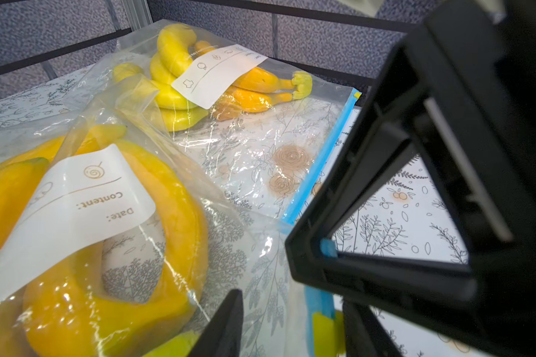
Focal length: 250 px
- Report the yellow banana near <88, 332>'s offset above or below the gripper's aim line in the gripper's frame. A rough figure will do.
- down by 0.04 metres
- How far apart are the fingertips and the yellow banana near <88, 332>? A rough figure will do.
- 0.11 metres
